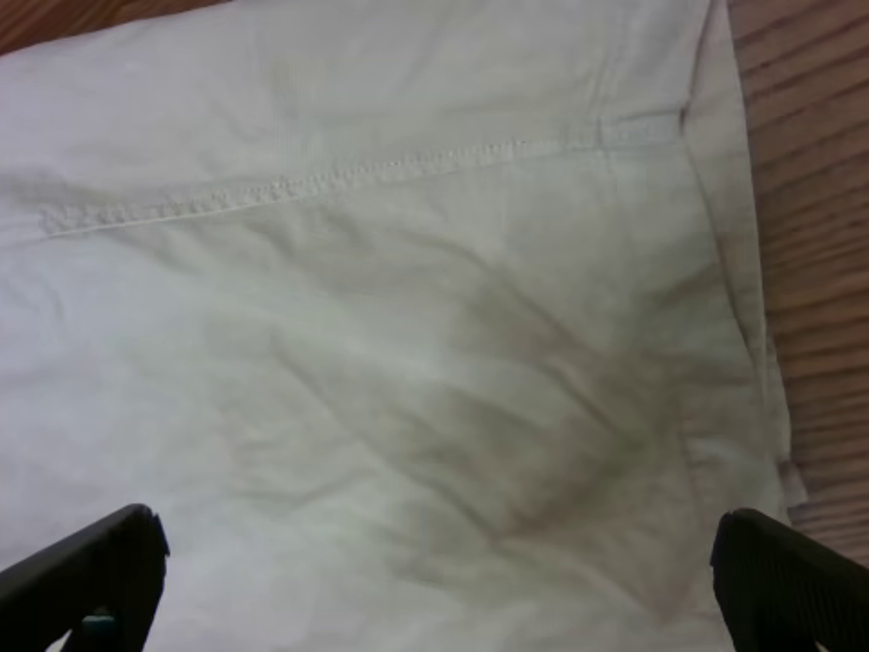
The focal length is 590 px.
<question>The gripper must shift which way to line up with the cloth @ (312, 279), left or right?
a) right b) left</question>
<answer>b) left</answer>
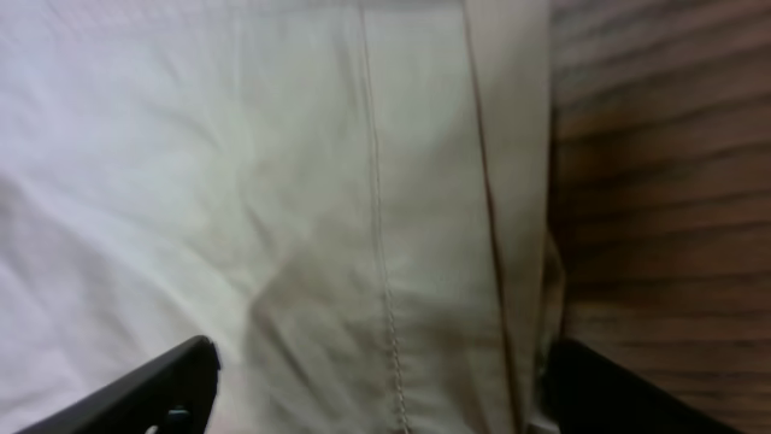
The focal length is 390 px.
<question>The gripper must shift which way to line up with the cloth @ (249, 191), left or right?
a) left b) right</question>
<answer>a) left</answer>
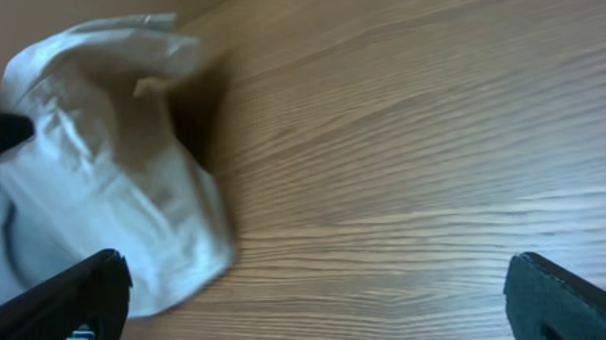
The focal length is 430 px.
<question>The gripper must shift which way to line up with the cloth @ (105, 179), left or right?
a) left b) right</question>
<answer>a) left</answer>
